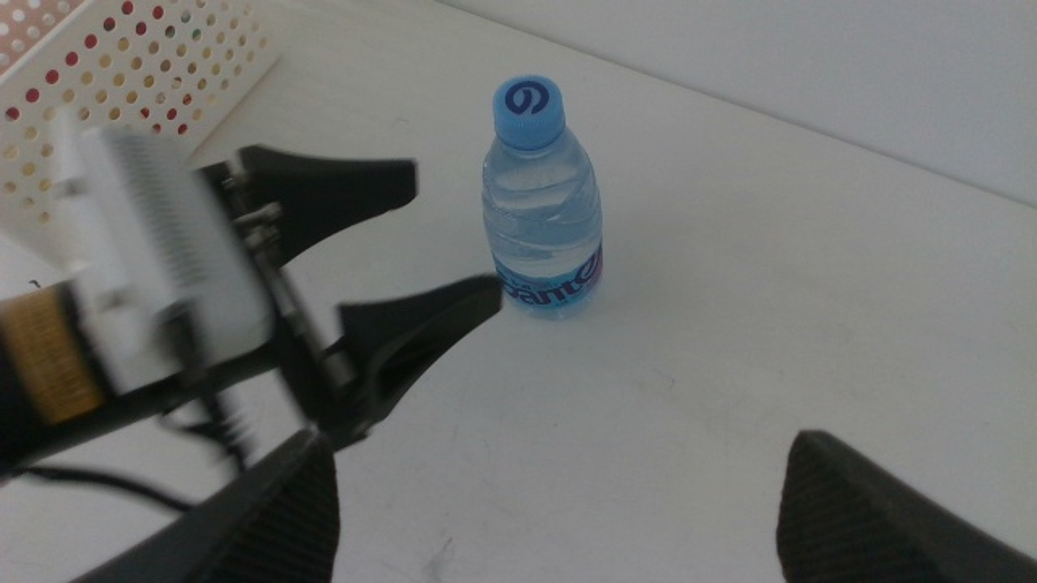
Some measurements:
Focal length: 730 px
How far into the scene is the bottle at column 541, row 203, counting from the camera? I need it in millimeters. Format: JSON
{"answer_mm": 342}
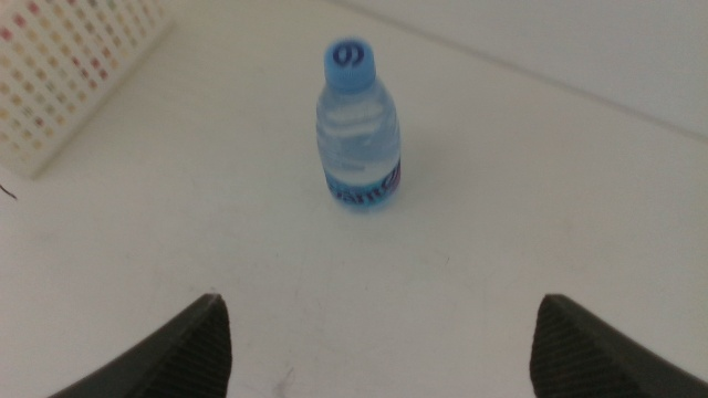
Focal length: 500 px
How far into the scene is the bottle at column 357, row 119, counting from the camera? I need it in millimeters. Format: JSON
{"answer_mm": 320}
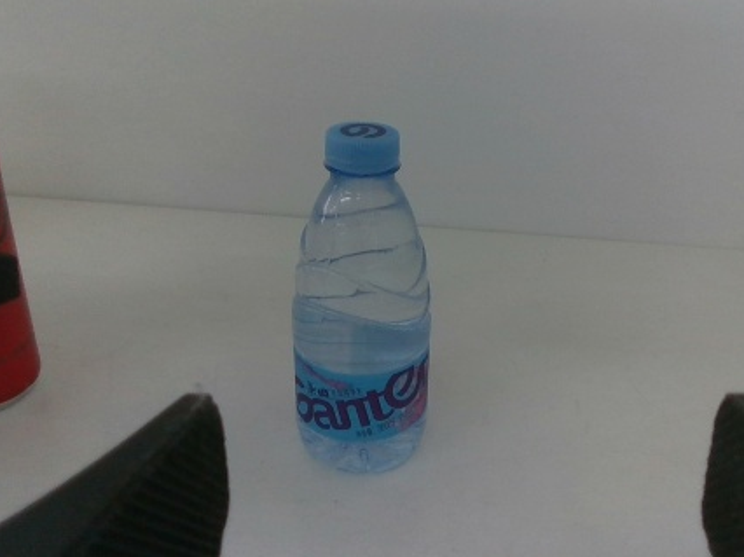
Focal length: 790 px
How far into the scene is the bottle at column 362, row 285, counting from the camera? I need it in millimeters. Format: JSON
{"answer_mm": 335}
